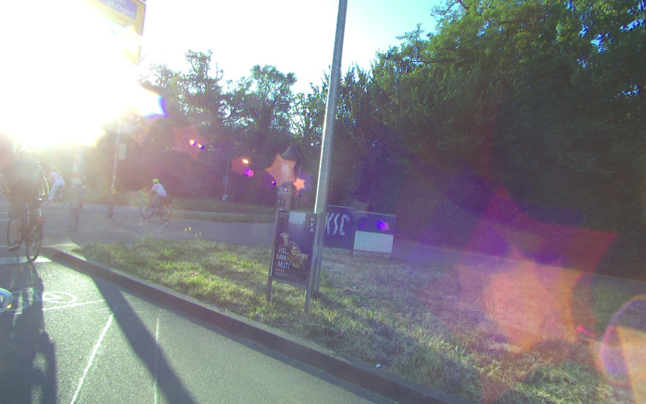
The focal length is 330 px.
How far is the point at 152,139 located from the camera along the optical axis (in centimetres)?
3747

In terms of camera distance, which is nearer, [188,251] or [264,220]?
[188,251]

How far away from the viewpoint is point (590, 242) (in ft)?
40.4

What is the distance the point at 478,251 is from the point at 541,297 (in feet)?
30.2

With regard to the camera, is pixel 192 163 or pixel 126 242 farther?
pixel 192 163

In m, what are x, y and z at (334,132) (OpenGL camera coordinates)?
(0.13, 1.04, -4.59)

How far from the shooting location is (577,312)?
542 centimetres

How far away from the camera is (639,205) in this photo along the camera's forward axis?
38.1ft

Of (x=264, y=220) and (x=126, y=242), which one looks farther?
(x=264, y=220)

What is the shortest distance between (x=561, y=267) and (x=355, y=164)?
9490 millimetres

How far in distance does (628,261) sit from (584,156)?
3801 mm

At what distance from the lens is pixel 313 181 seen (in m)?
65.2

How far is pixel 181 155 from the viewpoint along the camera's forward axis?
133 ft

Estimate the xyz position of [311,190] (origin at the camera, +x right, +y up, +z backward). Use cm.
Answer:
(-245, 382, -6438)

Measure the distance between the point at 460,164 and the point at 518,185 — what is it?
8.25ft

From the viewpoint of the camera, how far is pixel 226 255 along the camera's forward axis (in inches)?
293

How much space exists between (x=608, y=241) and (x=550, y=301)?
348 inches

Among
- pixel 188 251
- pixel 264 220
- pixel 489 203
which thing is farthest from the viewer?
pixel 264 220

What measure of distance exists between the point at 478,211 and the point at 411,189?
10.3 feet

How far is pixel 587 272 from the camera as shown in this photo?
1238 cm

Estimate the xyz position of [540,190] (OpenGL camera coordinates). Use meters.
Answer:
(8.54, 0.79, -13.12)

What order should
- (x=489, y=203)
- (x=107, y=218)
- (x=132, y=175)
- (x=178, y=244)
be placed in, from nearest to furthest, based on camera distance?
(x=178, y=244)
(x=107, y=218)
(x=489, y=203)
(x=132, y=175)

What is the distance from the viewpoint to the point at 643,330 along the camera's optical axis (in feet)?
16.0
